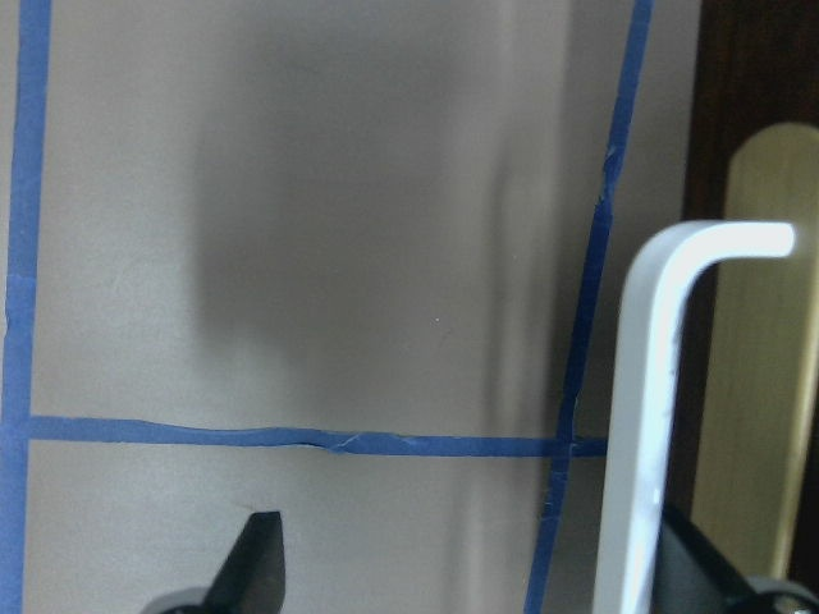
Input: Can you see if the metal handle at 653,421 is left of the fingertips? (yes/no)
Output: No.
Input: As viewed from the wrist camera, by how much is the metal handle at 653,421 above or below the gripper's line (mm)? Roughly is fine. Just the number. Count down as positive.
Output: -28
